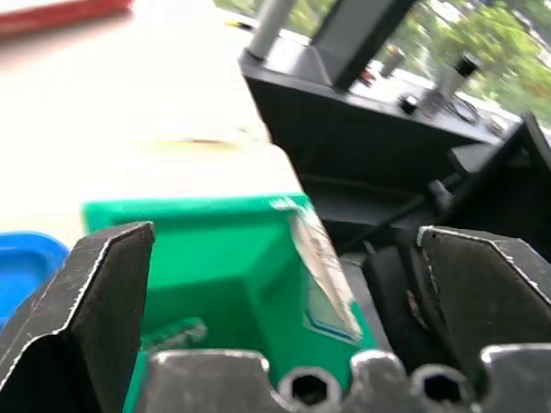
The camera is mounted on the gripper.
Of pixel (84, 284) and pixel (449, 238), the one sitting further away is pixel (449, 238).
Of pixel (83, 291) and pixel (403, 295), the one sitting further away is pixel (403, 295).
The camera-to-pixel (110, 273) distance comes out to 0.07 m.
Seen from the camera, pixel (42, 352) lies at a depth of 0.05 m.
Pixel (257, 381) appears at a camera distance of 0.05 m.
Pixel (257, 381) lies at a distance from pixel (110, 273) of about 0.03 m.
